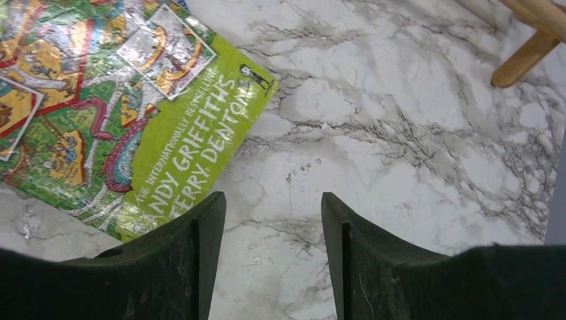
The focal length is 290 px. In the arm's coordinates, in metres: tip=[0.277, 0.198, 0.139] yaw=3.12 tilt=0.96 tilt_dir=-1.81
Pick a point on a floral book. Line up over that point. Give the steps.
Floral book: pixel (134, 97)
Going straight down, the gripper lands at: (234, 188)
Error right in the picture ≈ -0.070 m
Error up in the picture ≈ 0.055 m
Picture right, in the arm's axes = (cos(yaw), sin(yaw)) = (cos(3.12), sin(3.12)) = (-1.000, 0.022)
Picture up, in the arm's axes = (-sin(yaw), cos(yaw)) = (-0.022, -1.000)
Move = error right * picture right + error up * picture up = -0.070 * (-1.000, 0.022) + 0.055 * (-0.022, -1.000) = (0.069, -0.057) m
Target = tip + move = (0.277, 0.198) + (0.069, -0.057) = (0.346, 0.141) m
Distance to move = sqrt(0.069^2 + (-0.057)^2) = 0.089 m
Lined up before moving (within 0.02 m)? 0.089 >= 0.02, so no
